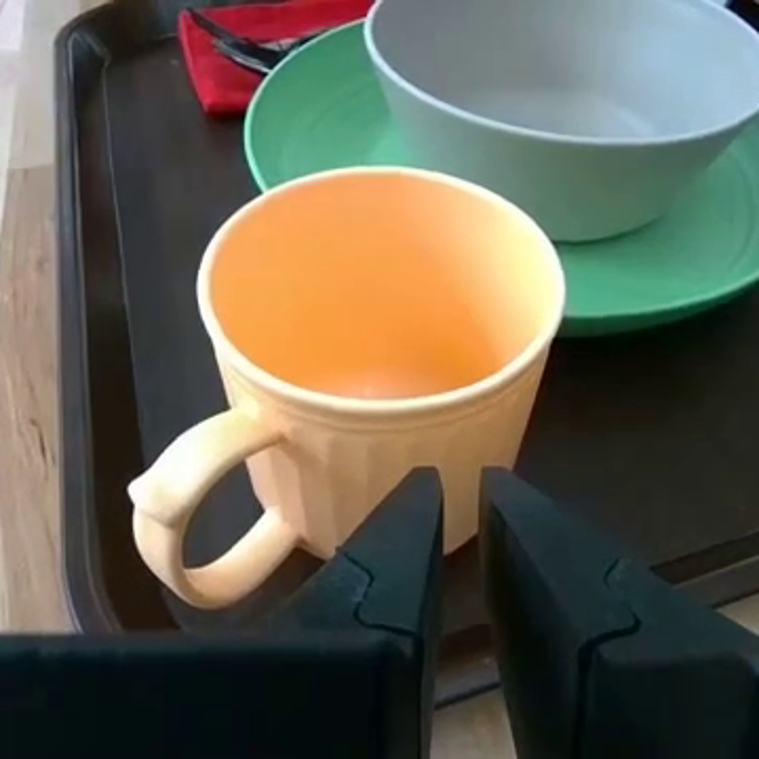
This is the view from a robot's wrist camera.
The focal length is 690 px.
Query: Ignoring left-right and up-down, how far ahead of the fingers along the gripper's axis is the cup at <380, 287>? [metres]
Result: Approximately 0.112 metres.
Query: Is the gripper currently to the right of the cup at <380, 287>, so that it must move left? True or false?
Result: True.
